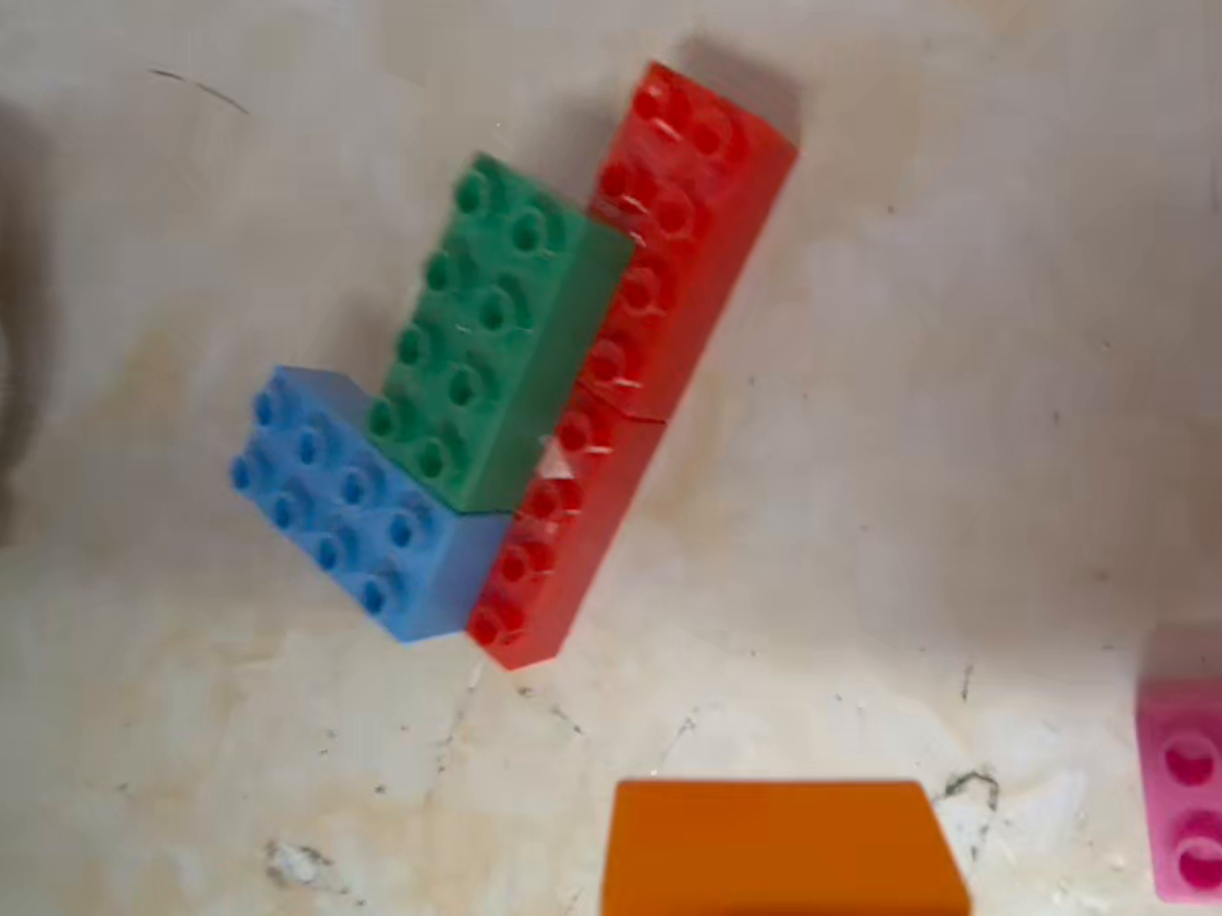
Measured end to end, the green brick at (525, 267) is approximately 0.064 metres.
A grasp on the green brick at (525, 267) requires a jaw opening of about 0.038 metres.
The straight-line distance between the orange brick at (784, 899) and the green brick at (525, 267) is 0.141 metres.
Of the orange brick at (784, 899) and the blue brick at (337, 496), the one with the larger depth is the blue brick.
